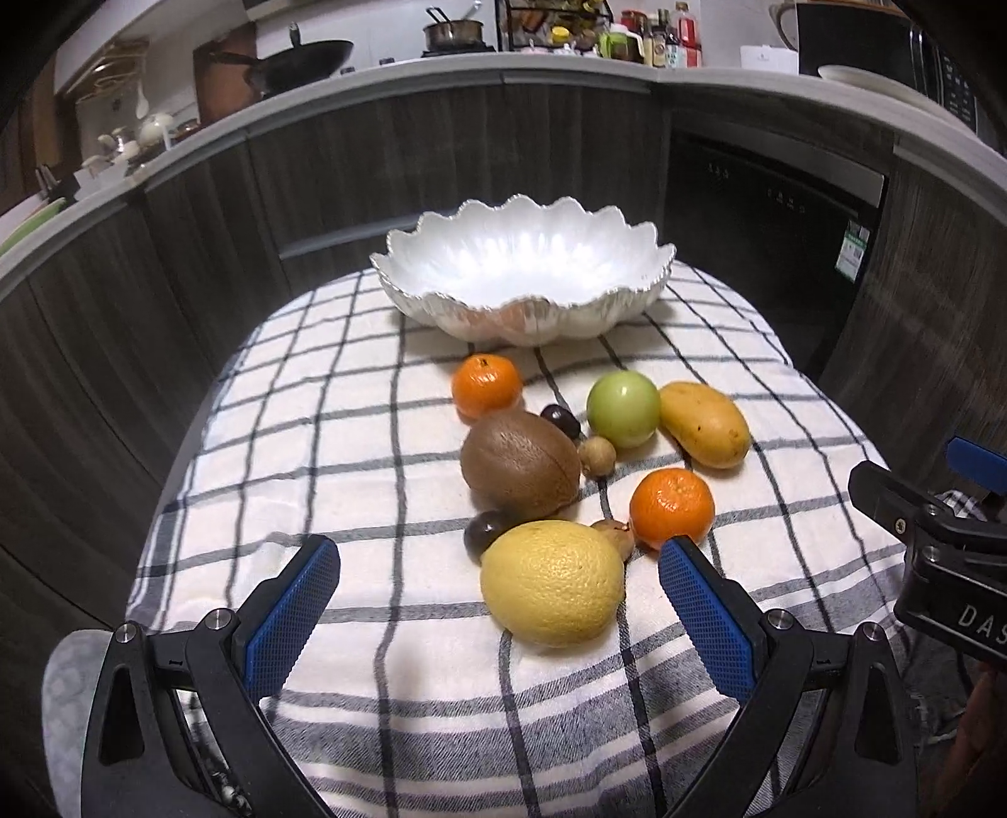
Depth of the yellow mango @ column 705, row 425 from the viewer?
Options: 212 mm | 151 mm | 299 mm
212 mm
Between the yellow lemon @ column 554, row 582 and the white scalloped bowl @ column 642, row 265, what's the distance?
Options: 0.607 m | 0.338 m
0.338 m
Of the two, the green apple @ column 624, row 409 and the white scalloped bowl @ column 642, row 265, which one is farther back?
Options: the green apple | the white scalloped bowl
the white scalloped bowl
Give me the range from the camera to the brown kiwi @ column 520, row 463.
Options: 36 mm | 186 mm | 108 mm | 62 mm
186 mm
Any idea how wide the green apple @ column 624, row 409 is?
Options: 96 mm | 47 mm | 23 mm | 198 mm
47 mm
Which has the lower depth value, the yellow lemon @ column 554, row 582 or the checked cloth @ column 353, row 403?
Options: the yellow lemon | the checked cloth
the yellow lemon
